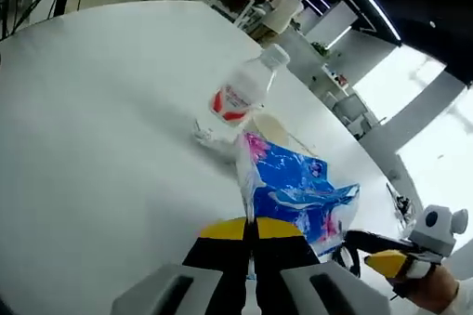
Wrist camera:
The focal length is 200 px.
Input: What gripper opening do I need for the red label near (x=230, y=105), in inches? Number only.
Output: 1.9
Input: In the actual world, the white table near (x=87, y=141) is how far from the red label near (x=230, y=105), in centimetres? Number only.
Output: 18.7
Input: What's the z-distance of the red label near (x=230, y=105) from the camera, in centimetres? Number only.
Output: 24.6
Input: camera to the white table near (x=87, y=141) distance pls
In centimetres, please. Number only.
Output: 16.9
